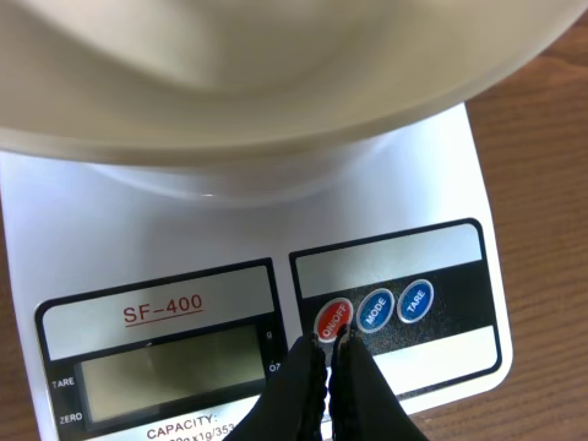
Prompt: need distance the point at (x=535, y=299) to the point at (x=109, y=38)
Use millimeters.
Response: 175 millimeters

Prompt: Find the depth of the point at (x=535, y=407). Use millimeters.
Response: 148 millimeters

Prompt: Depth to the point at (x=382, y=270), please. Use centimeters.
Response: 13.0 centimeters

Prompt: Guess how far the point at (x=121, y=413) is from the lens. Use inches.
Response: 4.8 inches

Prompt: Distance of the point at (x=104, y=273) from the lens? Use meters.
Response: 0.122 meters

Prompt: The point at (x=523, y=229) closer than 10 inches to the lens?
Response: Yes

